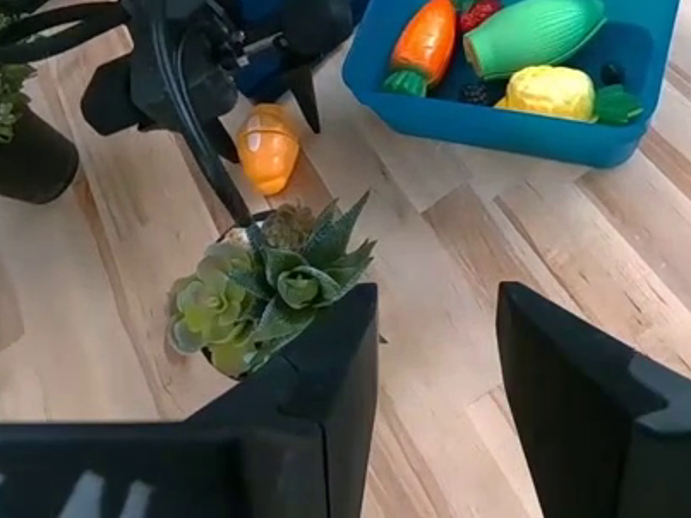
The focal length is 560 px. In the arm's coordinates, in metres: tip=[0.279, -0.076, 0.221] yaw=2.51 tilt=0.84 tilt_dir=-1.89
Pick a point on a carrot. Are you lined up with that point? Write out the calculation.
Carrot: at (420, 42)
Spot straight below the gripper: (548, 407)
Gap right in the picture ~ -0.055 m
Gap up in the picture ~ 0.236 m
Picture right, in the arm's axes = (cos(yaw), sin(yaw)) = (cos(2.51), sin(2.51)) = (-0.807, 0.590)
Picture up, in the arm's axes = (-sin(yaw), cos(yaw)) = (-0.590, -0.807)
Move = gap right * picture right + gap up * picture up = -0.055 * (-0.807, 0.590) + 0.236 * (-0.590, -0.807) = (-0.095, -0.223) m
New position = tip + move = (0.279, -0.076) + (-0.095, -0.223) = (0.184, -0.299) m
Distance to move = sqrt((-0.095)**2 + (-0.223)**2) = 0.242 m
Lined up (within 0.02 m)? 0.242 >= 0.02, so no
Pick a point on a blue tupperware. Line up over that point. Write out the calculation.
Blue tupperware: at (520, 124)
Spot straight below the gripper: (548, 407)
Gap right in the picture ~ 0.005 m (measured in the arm's xy plane; from this camera angle, the point appears left of the landing spot)
Gap up in the picture ~ 0.149 m
Picture right, in the arm's axes = (cos(yaw), sin(yaw)) = (cos(2.51), sin(2.51)) = (-0.807, 0.590)
Picture up, in the arm's axes = (-sin(yaw), cos(yaw)) = (-0.590, -0.807)
Move = gap right * picture right + gap up * picture up = 0.005 * (-0.807, 0.590) + 0.149 * (-0.590, -0.807) = (-0.092, -0.117) m
New position = tip + move = (0.279, -0.076) + (-0.092, -0.117) = (0.187, -0.193) m
Distance to move = sqrt((-0.092)**2 + (-0.117)**2) = 0.149 m
Lined up before moving (within 0.02 m)? 0.149 >= 0.02, so no
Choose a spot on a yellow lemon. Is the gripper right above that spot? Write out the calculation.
Yellow lemon: at (552, 95)
Spot straight below the gripper: (548, 407)
Gap right in the picture ~ 0.025 m
Gap up in the picture ~ 0.167 m
Picture right, in the arm's axes = (cos(yaw), sin(yaw)) = (cos(2.51), sin(2.51)) = (-0.807, 0.590)
Picture up, in the arm's axes = (-sin(yaw), cos(yaw)) = (-0.590, -0.807)
Move = gap right * picture right + gap up * picture up = 0.025 * (-0.807, 0.590) + 0.167 * (-0.590, -0.807) = (-0.119, -0.120) m
New position = tip + move = (0.279, -0.076) + (-0.119, -0.120) = (0.160, -0.196) m
Distance to move = sqrt((-0.119)**2 + (-0.120)**2) = 0.169 m
Lined up (within 0.02 m)? 0.169 >= 0.02, so no
